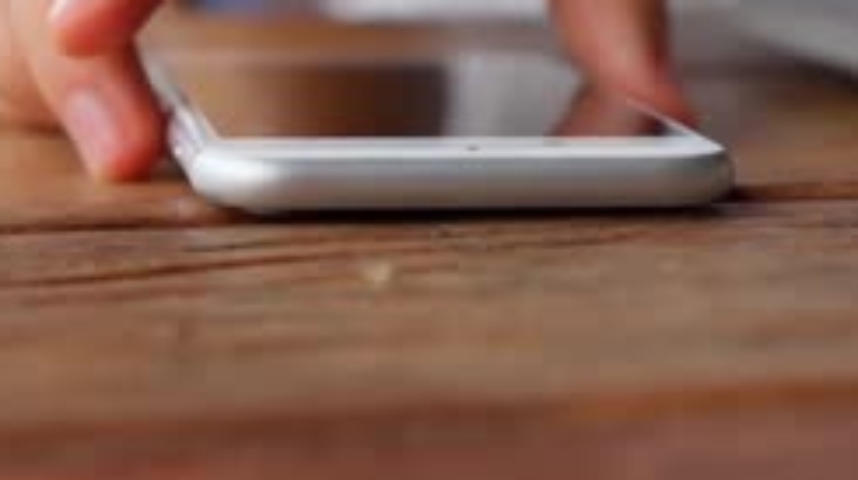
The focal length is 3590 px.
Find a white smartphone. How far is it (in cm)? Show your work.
Position in the image: (429, 134)
Endpoints: (176, 120), (730, 162)
Apparent size = √((730 − 176)² + (162 − 120)²) = 556 px
True size ≈ 7.0 cm
Depth = focal length × true size ÷ apparent size = 3590 × 7.0 ÷ 556 = 45.2 cm
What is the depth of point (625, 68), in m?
0.520
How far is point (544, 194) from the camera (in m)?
0.434
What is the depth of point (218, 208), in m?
0.442
